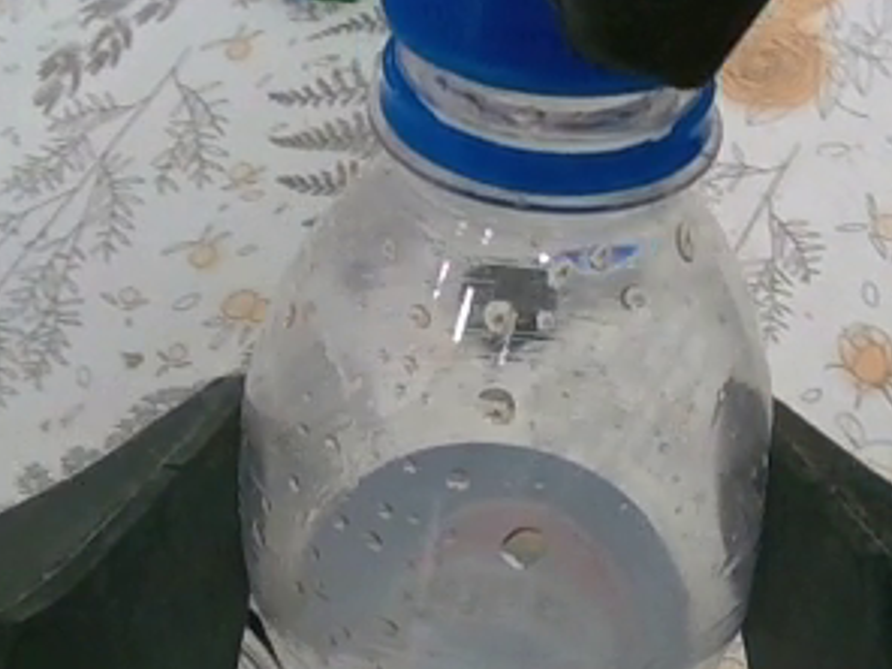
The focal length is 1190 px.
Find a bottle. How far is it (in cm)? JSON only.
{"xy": [507, 408], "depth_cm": 10.6}
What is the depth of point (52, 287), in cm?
38.5
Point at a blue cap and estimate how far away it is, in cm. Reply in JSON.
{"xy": [465, 1], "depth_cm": 9.2}
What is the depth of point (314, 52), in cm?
42.9
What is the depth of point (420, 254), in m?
0.11
